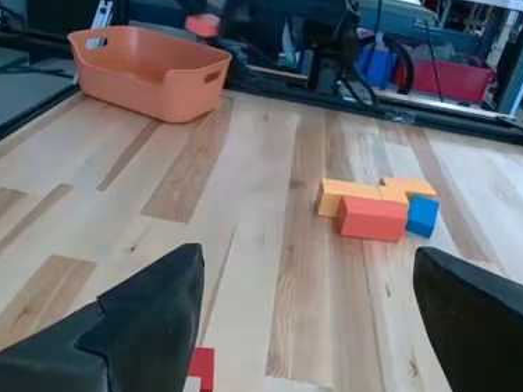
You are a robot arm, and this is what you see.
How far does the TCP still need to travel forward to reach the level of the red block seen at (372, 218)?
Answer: 29.9 centimeters
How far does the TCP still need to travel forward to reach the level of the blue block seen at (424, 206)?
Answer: 34.8 centimeters
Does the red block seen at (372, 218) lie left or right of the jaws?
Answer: right
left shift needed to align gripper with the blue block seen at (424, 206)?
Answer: no
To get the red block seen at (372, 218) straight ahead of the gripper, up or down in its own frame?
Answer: down
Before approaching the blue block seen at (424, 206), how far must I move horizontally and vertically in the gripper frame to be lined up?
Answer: right by 15.4 centimeters, down by 13.1 centimeters
